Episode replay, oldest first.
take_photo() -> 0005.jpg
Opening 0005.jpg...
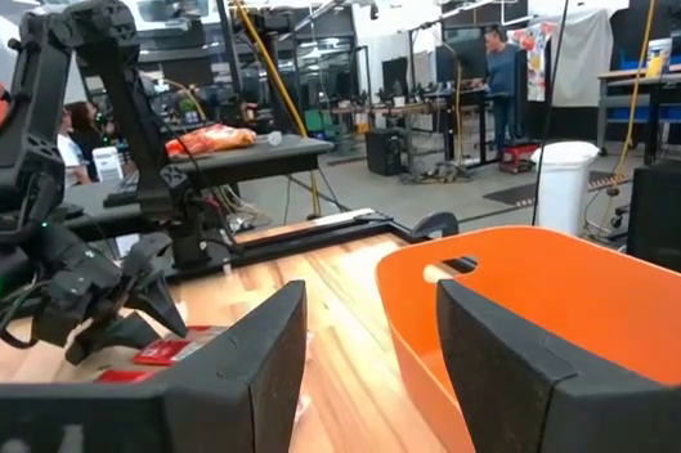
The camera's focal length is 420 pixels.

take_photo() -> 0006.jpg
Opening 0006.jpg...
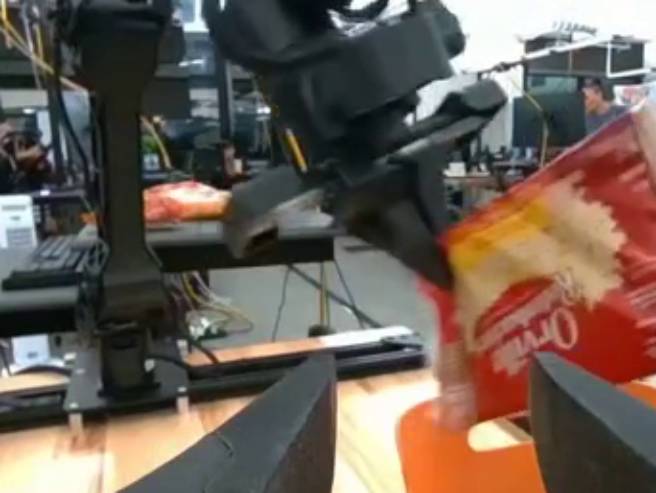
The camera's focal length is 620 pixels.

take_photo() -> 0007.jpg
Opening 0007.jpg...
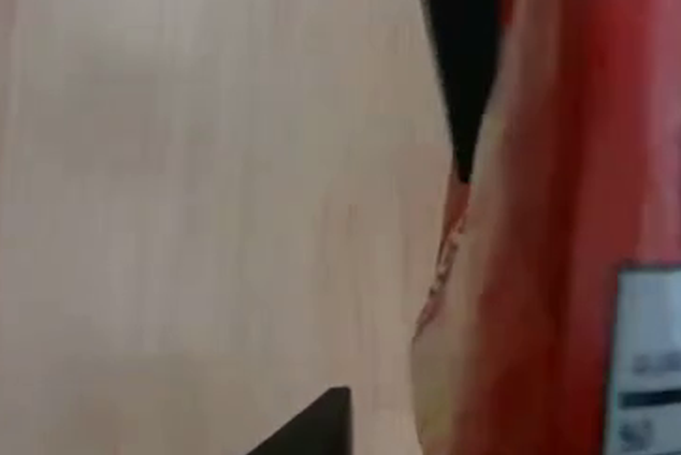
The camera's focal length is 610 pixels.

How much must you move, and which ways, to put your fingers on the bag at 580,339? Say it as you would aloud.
One centimetre right, three centimetres up and five centimetres back
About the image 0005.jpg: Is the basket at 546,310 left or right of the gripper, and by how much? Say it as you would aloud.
Nineteen centimetres right
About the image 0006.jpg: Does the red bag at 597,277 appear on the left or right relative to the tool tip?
Right
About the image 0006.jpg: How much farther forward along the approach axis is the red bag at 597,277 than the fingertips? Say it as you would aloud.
Seventeen centimetres
